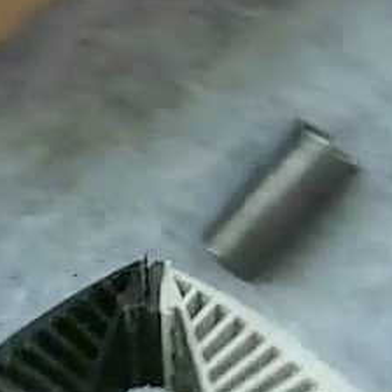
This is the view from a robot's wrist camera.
- How wide do my fingers need to spread to hold the dark sleeve at <280, 200> in mm?
- 16 millimetres
- Give the true size of the dark sleeve at <280, 200> along its longest axis. Give it in mm.
- 34 millimetres
- Give the depth of the dark sleeve at <280, 200> relative to the camera. Give it in mm.
- 164 millimetres
